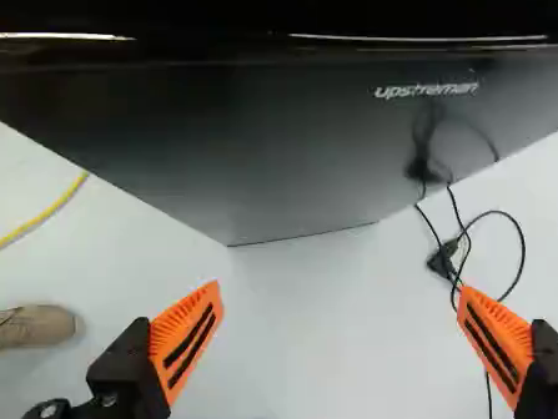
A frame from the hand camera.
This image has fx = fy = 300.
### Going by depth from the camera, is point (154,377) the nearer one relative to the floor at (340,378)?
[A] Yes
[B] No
A

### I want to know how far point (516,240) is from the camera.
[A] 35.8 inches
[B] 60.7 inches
A

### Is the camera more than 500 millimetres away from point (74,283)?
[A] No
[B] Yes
B

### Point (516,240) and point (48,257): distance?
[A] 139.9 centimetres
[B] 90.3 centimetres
A

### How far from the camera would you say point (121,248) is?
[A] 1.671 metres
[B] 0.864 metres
B

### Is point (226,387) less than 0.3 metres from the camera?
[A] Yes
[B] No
B

